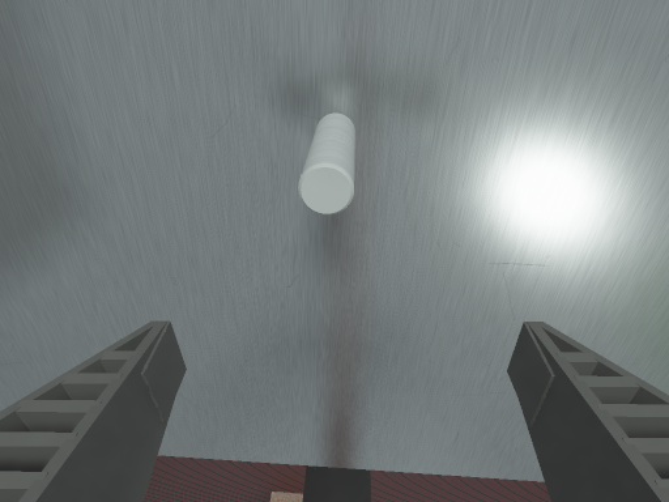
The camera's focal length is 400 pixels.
**Now find how far pixel (601, 218) is from pixel (99, 234).
A. 112 millimetres
B. 487 millimetres
C. 299 millimetres
D. 183 millimetres**
C

**Measure how far pixel (235, 269) and the cylinder at (329, 166) are from each other.
A. 140 millimetres
B. 80 millimetres**
A

**Would you say the cylinder at (329, 166) lies more than 290 millimetres from where the camera is?
A. Yes
B. No**
B

